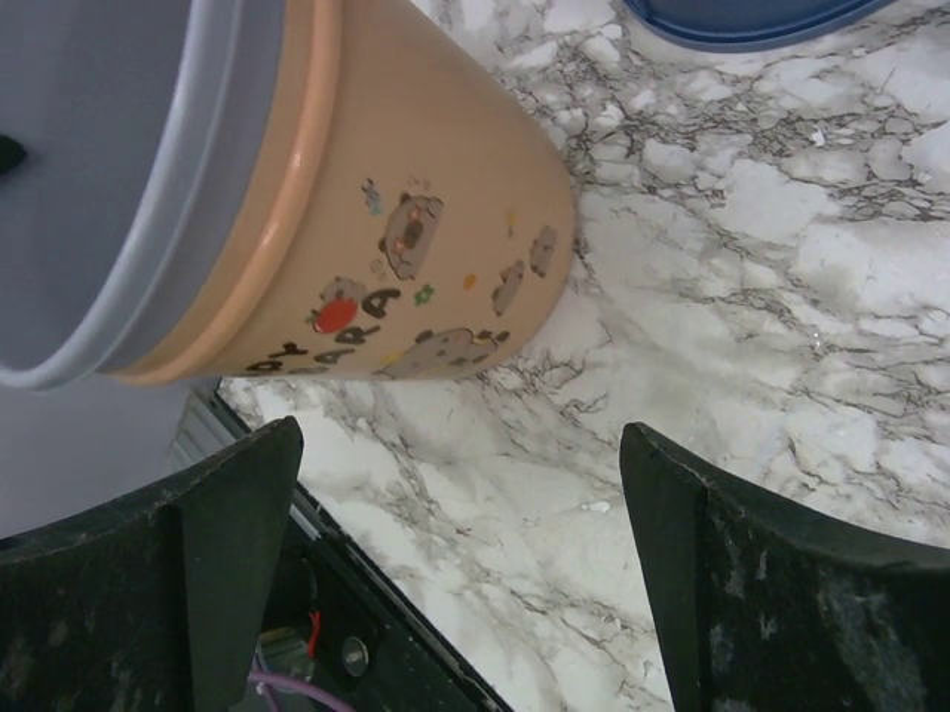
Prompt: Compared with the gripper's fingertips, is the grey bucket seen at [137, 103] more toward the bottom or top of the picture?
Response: Top

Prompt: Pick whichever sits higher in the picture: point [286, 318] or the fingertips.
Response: Point [286, 318]

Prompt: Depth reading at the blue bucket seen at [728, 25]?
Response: 0.338 m

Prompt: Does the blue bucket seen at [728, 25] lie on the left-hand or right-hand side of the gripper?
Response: Right

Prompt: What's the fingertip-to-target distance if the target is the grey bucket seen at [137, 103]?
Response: 0.288 m

